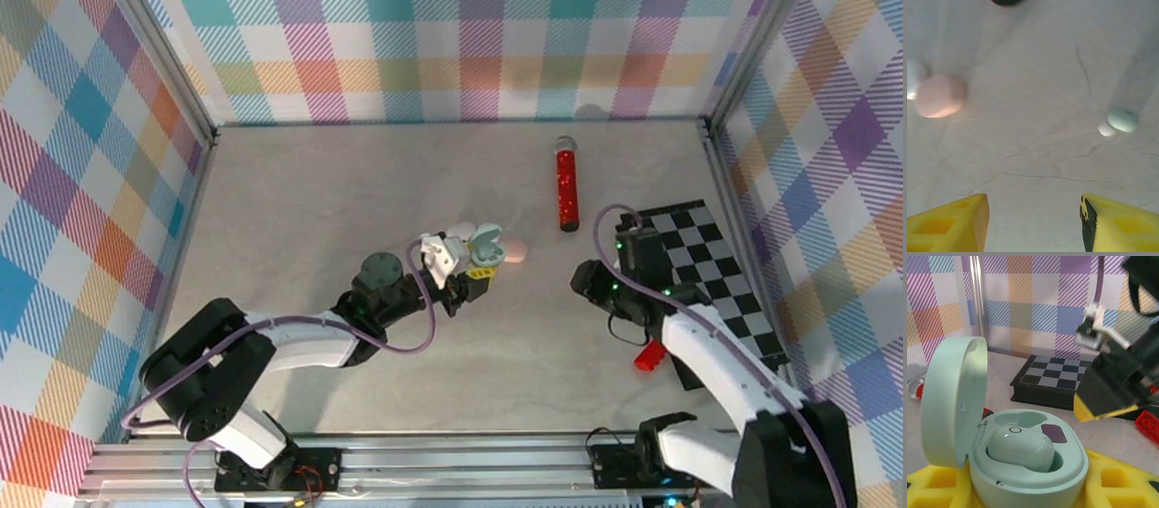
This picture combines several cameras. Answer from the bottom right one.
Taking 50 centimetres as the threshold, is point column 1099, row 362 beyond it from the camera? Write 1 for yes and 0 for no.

0

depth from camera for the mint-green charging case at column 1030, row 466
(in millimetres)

57 millimetres

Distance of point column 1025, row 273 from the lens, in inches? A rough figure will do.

25 inches

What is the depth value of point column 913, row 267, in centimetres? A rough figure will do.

52 centimetres

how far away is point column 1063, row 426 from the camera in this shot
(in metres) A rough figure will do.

0.09 metres

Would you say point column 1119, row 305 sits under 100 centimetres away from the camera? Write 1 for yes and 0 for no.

1

